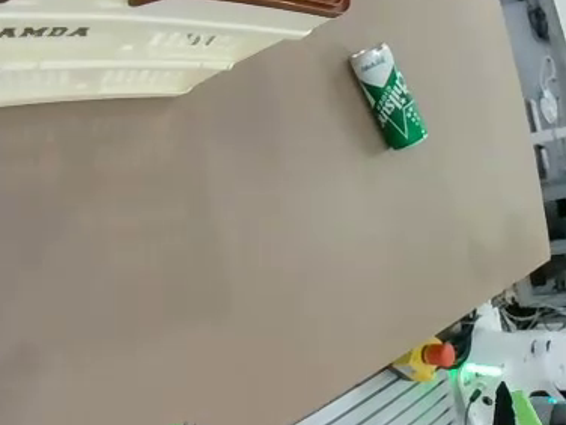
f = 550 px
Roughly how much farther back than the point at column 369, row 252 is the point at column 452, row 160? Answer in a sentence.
The extra depth of the point at column 452, row 160 over the point at column 369, row 252 is 22.7 cm.
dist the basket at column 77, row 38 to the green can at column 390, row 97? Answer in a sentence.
The basket at column 77, row 38 and the green can at column 390, row 97 sit about 49.5 cm from each other.
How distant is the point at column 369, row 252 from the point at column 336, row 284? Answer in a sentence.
Taking depth into account, the point at column 336, row 284 and the point at column 369, row 252 are 9.3 cm apart.
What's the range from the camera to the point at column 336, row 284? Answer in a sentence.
From the viewpoint of this photo, the point at column 336, row 284 is 69.0 cm away.
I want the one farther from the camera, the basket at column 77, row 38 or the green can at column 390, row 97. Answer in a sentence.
Measured from the camera, the farther of the basket at column 77, row 38 and the green can at column 390, row 97 is the green can.
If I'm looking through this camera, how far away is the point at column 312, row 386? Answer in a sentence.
Measured from the camera, the point at column 312, row 386 is 62.4 cm away.
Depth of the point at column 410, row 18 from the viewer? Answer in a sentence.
The distance from the camera to the point at column 410, row 18 is 93.2 cm.
